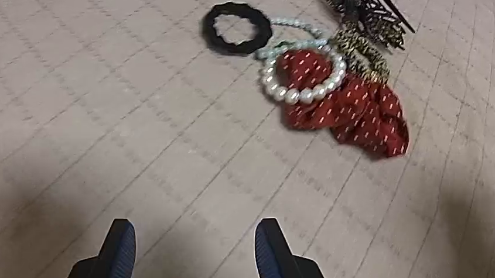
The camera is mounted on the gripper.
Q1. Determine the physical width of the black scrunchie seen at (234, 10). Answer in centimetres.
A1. Something like 5.5 centimetres.

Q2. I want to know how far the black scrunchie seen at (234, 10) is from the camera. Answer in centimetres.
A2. It's roughly 28.6 centimetres from the lens.

